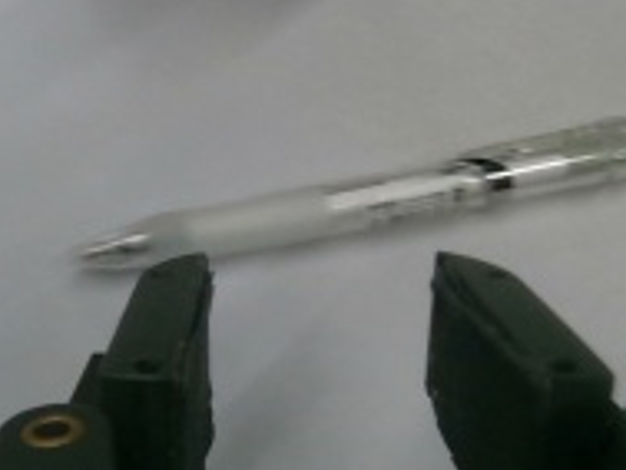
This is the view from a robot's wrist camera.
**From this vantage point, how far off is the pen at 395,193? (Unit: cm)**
The pen at 395,193 sits about 16.6 centimeters away.

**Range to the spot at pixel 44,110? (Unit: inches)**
About 6.7 inches.

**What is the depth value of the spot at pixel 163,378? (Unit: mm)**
Depth: 71 millimeters.

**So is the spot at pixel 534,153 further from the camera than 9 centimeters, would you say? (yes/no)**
yes

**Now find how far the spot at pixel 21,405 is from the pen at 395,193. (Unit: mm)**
92 millimeters or so.

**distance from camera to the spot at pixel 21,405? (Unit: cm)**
The depth is 13.3 centimeters.

